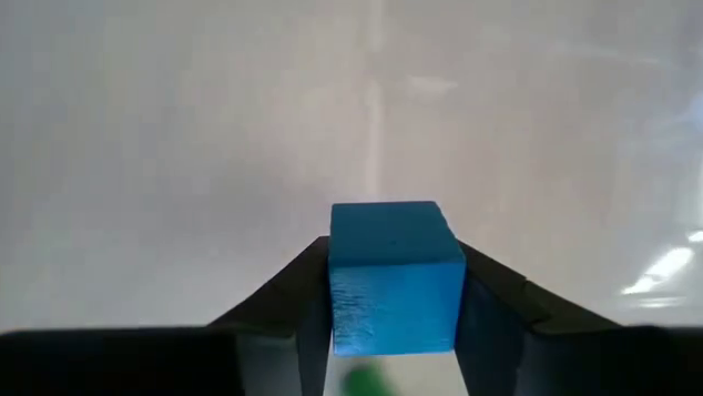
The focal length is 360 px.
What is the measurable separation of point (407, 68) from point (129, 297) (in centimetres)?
20.0

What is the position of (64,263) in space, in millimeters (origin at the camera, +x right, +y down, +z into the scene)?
(-143, 33, 176)

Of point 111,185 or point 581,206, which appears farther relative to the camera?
point 581,206

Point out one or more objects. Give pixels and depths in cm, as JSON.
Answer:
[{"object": "blue block", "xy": [395, 277], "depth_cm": 8.2}]

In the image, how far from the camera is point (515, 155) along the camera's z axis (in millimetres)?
236

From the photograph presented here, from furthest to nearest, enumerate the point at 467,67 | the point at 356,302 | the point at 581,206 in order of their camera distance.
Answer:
the point at 581,206, the point at 467,67, the point at 356,302

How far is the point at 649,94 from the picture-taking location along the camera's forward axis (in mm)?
261

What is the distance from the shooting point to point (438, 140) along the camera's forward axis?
0.222 metres

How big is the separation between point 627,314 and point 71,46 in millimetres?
385

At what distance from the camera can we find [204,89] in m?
0.190

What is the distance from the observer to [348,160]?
20.9cm

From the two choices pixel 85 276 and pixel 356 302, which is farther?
pixel 85 276

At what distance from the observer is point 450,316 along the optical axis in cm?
8.6

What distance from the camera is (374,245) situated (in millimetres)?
87

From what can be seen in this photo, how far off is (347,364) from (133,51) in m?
0.206

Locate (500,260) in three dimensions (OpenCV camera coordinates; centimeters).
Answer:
(9.7, 4.1, 23.5)

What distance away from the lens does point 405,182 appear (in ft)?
0.714

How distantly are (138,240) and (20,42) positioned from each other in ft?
0.354
